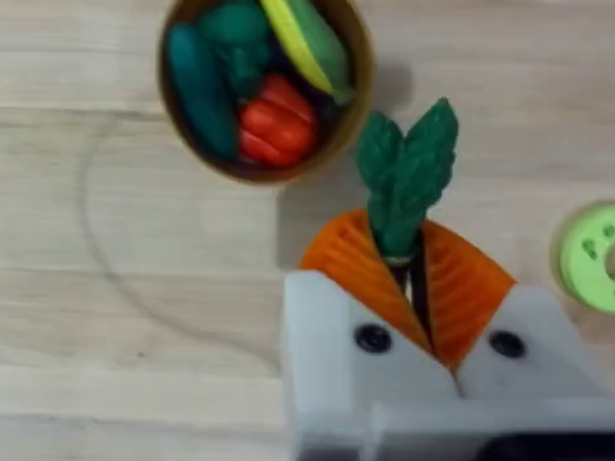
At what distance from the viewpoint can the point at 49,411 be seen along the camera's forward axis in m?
0.406

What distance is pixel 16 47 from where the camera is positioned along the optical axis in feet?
1.349

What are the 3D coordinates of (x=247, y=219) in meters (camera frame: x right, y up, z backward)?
(-0.053, 0.010, -0.417)

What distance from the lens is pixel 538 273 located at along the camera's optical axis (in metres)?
0.427

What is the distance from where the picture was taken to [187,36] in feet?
1.065

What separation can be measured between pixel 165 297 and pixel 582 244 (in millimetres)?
352

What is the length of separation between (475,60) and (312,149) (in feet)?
0.577

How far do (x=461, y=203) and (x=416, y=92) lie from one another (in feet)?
0.338

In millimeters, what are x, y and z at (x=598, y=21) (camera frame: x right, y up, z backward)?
(246, 177, -433)

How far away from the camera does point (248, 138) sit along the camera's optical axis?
0.349 m

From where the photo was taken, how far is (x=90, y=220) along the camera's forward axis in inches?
16.24

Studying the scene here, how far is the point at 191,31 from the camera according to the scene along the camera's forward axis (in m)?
0.328

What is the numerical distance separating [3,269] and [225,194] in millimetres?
210

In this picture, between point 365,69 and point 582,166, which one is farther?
point 582,166

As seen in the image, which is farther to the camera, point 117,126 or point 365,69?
point 117,126

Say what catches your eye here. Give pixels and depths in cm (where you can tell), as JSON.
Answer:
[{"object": "vegetable", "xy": [411, 171]}, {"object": "table", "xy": [8, 325], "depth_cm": 40.8}, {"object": "bucket", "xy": [175, 118], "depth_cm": 31.9}]

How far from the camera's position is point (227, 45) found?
336 millimetres
